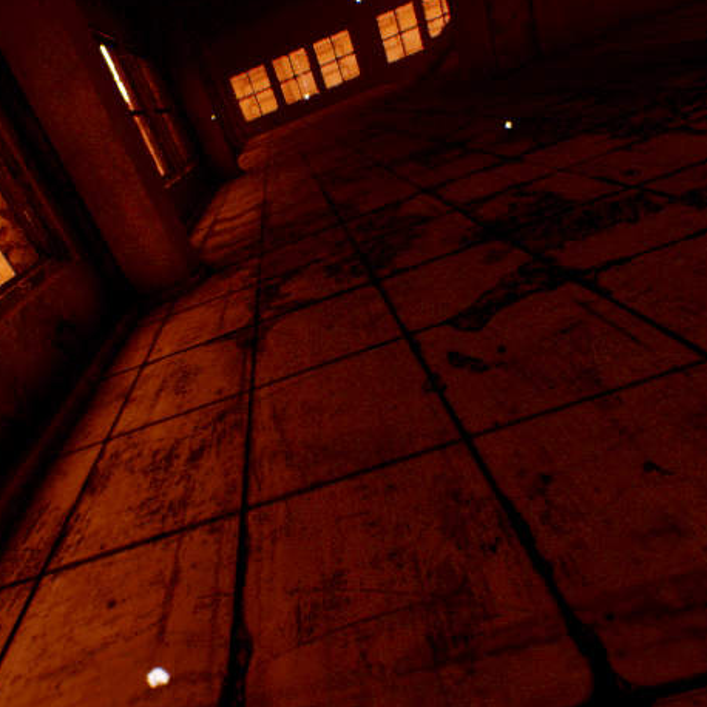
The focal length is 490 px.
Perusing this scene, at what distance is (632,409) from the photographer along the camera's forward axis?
3.70 ft

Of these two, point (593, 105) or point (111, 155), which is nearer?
point (111, 155)

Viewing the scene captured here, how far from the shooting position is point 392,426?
4.28ft

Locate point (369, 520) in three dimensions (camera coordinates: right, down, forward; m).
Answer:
(0.03, 0.35, 1.07)

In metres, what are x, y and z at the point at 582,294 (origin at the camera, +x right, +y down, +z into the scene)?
(0.68, -0.18, 1.57)

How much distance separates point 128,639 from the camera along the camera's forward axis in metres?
0.98

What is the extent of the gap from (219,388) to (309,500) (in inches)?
29.3

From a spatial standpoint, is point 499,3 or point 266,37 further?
point 266,37

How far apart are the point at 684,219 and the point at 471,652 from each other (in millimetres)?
1614

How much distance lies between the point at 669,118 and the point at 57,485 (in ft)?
11.1

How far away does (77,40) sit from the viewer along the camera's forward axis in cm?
232

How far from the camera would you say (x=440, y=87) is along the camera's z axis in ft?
28.7

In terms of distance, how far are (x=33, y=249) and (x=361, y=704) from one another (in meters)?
2.95

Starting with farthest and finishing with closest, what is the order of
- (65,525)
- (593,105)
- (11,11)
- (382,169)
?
(382,169), (593,105), (11,11), (65,525)

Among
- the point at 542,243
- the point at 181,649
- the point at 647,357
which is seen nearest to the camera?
the point at 181,649

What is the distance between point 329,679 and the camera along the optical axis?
0.82 m

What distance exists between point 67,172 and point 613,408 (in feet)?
9.27

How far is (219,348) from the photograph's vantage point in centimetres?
207

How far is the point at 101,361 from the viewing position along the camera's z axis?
2245 millimetres

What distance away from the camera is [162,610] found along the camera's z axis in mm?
1018

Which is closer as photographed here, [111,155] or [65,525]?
[65,525]

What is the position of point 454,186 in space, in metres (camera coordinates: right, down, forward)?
(0.59, -1.02, 3.04)

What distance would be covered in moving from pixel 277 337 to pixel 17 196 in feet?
5.36
